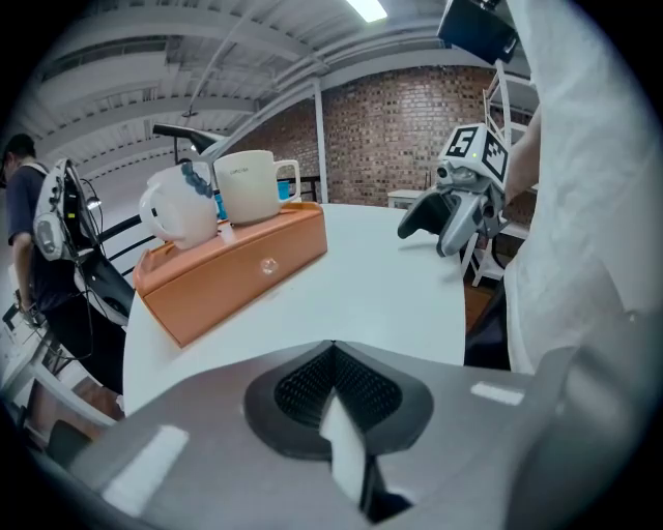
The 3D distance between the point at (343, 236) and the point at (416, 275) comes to 18.6 cm.
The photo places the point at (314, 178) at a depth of 235.1 cm.
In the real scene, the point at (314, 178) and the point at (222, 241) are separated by 261.2 cm, point to point.
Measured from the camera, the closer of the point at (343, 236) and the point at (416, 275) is the point at (416, 275).
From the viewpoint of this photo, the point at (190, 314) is 11.4 cm away.
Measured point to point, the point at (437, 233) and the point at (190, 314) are 36.1 cm apart.
